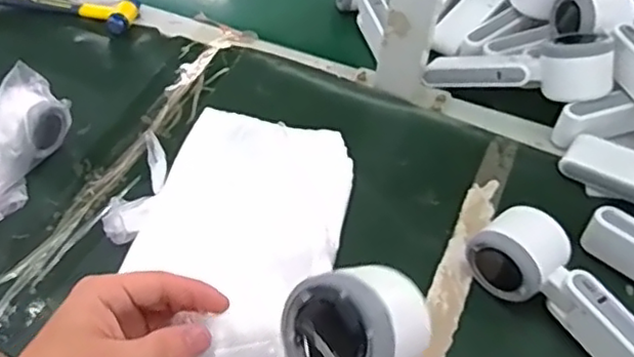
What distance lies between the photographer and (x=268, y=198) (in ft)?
1.839

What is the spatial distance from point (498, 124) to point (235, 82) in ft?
0.877

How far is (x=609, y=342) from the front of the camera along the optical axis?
1.618ft

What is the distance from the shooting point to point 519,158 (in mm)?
638

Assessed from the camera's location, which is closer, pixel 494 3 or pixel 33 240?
pixel 33 240

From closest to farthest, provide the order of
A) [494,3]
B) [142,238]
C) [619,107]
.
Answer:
[142,238] → [619,107] → [494,3]

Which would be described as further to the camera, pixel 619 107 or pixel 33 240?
pixel 619 107

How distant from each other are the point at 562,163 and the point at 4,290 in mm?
501

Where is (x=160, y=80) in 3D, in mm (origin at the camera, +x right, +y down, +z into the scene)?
(-174, -108, 681)

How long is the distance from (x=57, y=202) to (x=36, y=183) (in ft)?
0.103

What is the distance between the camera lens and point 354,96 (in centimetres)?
66.4

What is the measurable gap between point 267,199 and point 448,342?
18.2cm

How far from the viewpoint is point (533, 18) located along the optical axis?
28.26 inches

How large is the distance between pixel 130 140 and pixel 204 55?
0.148m

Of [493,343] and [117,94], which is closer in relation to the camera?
[493,343]

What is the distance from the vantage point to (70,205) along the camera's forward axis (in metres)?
0.559

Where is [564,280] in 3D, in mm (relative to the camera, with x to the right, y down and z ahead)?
(176, 74, 509)

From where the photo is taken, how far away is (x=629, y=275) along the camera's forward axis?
0.556 metres

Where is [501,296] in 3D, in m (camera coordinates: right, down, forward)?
(0.138, 0.092, 0.531)

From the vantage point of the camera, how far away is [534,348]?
52.0cm

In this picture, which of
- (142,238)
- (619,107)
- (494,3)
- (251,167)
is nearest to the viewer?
(142,238)

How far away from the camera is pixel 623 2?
654 millimetres

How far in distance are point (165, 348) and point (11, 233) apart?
0.280m
